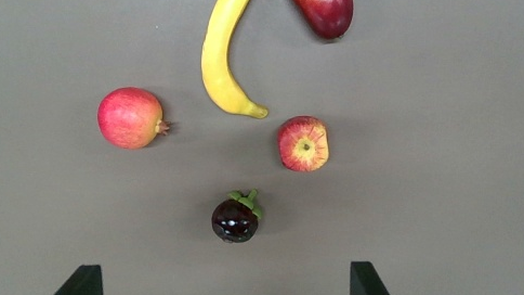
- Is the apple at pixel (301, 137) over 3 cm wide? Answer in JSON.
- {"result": true}
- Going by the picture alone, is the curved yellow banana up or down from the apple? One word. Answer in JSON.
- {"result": "up"}
